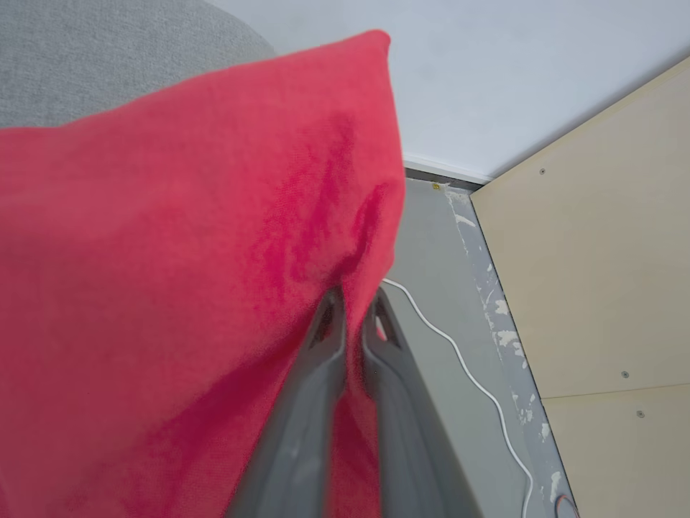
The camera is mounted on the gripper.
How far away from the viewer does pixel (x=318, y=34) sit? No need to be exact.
around 51cm
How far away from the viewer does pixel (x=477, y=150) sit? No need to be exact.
around 86cm
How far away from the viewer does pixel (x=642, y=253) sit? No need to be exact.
around 69cm
